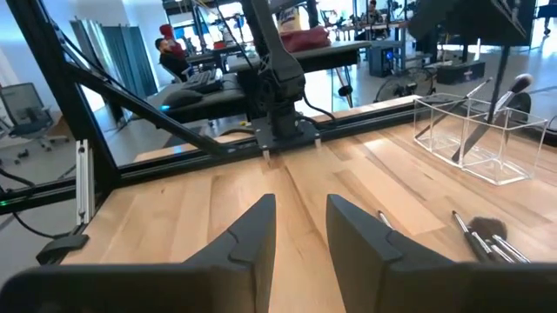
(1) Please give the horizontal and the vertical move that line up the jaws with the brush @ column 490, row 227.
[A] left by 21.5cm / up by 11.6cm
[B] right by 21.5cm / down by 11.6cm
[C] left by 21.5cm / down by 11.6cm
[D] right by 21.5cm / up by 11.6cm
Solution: [B]
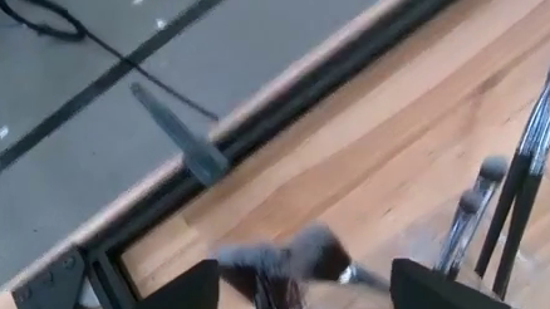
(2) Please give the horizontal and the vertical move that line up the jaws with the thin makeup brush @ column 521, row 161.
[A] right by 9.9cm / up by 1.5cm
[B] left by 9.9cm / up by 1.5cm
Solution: [A]
